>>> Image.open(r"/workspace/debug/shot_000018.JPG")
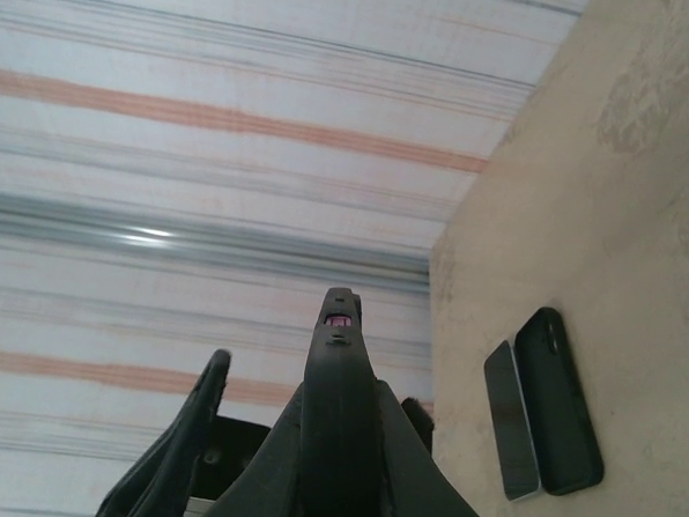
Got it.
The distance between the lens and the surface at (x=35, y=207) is 31.3 inches.
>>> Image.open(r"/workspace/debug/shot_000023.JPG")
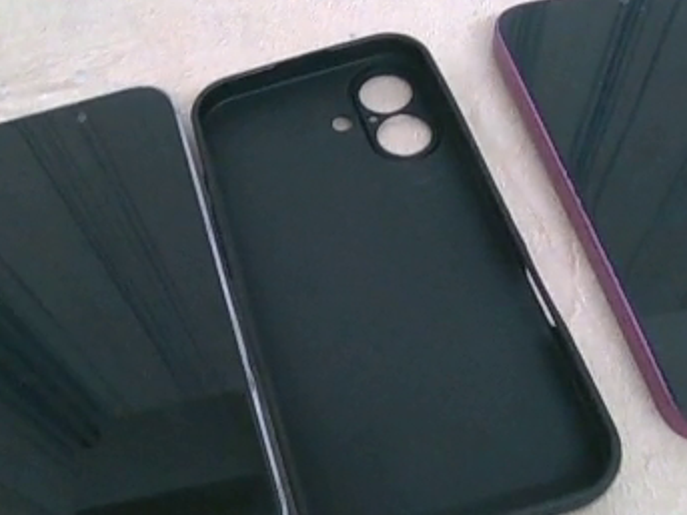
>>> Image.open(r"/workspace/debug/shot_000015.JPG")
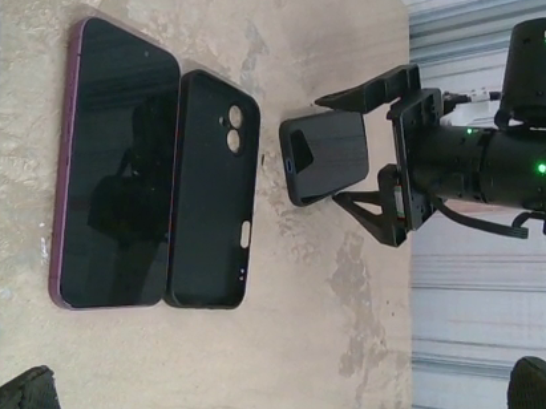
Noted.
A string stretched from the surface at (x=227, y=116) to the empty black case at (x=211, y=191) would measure 2.2 inches.
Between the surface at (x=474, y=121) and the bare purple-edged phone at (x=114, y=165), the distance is 12.7 inches.
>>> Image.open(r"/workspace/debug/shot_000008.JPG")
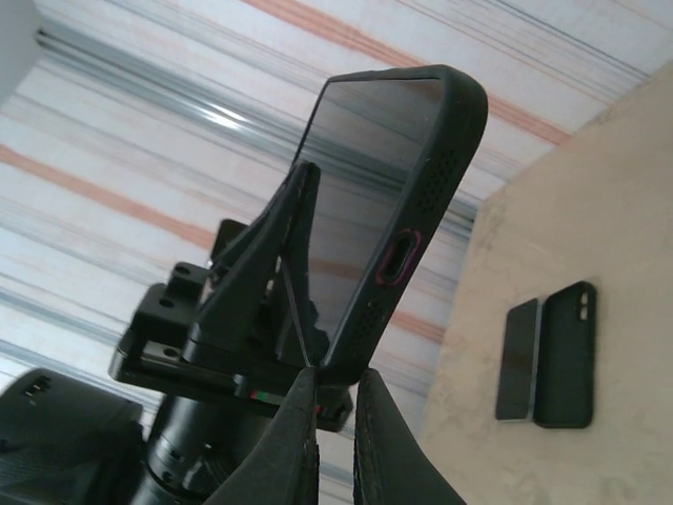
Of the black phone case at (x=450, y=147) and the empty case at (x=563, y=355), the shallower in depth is the black phone case.
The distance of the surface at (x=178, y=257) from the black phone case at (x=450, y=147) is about 29.8 inches.
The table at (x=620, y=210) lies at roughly 17.3 inches from the camera.
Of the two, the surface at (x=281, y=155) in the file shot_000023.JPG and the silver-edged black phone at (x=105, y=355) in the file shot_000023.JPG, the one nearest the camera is the silver-edged black phone at (x=105, y=355) in the file shot_000023.JPG.
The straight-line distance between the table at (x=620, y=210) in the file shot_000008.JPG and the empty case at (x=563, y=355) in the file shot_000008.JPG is 6.6 inches.
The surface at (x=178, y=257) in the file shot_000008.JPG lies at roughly 30.1 inches from the camera.
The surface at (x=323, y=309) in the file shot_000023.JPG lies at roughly 7.8 inches from the camera.
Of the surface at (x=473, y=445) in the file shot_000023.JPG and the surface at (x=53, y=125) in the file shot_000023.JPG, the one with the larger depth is the surface at (x=53, y=125) in the file shot_000023.JPG.
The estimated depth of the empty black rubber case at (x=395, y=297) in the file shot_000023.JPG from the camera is 7.9 inches.
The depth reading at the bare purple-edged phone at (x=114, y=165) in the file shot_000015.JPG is 10.7 inches.
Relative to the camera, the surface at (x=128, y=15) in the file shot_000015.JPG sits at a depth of 11.5 inches.
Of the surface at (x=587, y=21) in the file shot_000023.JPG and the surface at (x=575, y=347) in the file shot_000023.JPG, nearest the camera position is the surface at (x=575, y=347) in the file shot_000023.JPG.
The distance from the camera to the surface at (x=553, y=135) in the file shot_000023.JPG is 8.9 inches.
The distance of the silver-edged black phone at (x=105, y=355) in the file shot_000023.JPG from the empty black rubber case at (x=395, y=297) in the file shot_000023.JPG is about 2.9 inches.
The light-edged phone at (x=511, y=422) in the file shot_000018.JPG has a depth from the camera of 18.0 inches.
